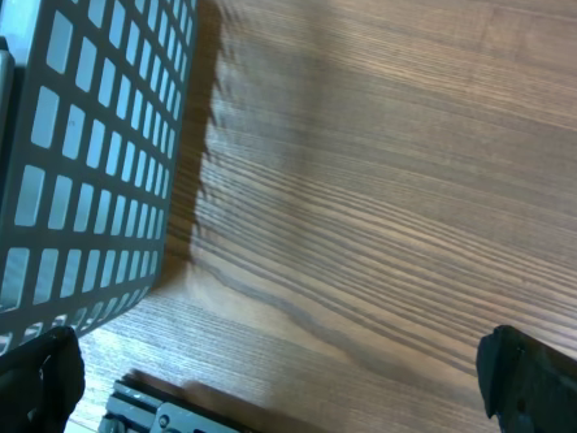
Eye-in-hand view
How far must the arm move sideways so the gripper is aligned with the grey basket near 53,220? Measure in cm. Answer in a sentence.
It's 11.3 centimeters left.
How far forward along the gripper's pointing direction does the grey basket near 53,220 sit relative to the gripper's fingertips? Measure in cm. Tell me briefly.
About 10.9 centimeters, forward only.
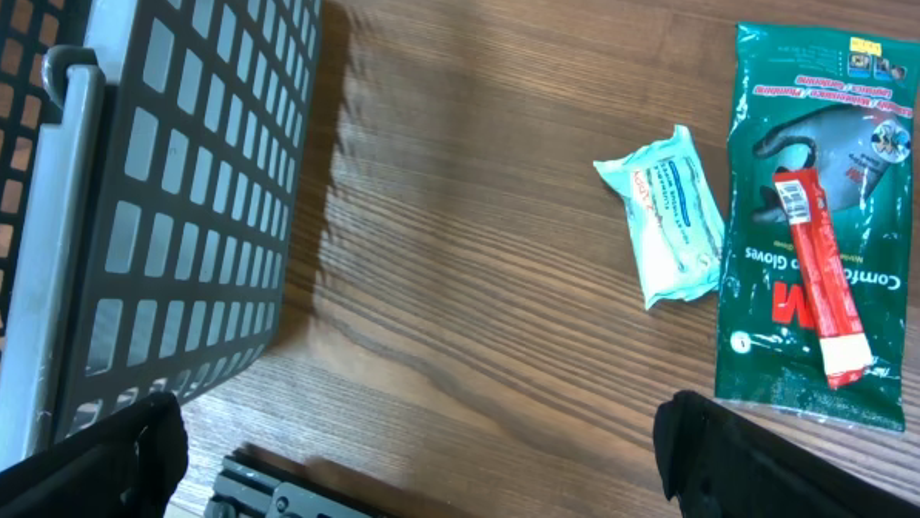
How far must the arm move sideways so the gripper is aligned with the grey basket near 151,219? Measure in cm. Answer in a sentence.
It's 11.1 centimeters left.
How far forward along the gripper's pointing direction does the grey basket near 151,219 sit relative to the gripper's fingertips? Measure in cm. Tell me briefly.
About 11.3 centimeters, forward only.
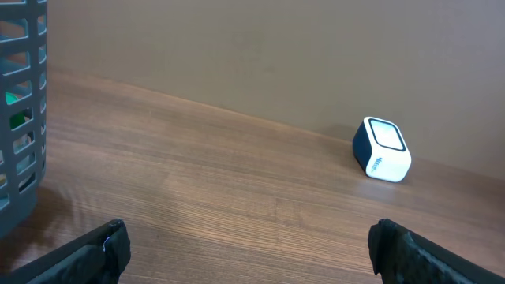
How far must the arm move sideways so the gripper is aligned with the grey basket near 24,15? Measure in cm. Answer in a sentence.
It's 16.2 centimeters left.
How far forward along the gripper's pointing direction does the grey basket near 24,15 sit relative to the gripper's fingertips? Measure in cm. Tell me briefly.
About 13.0 centimeters, forward only.
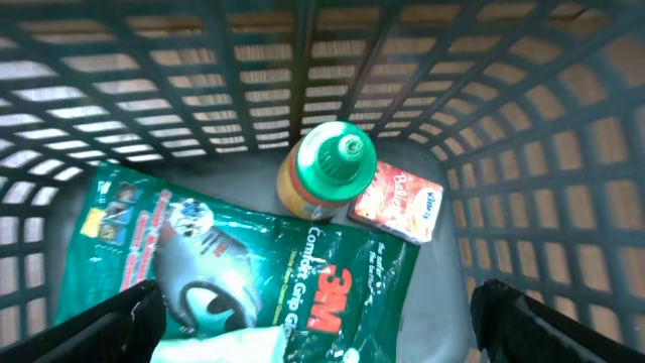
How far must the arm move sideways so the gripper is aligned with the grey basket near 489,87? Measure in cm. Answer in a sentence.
It's 10.4 centimeters right.
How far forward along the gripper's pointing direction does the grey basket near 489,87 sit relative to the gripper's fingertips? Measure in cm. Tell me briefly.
About 13.7 centimeters, forward only.
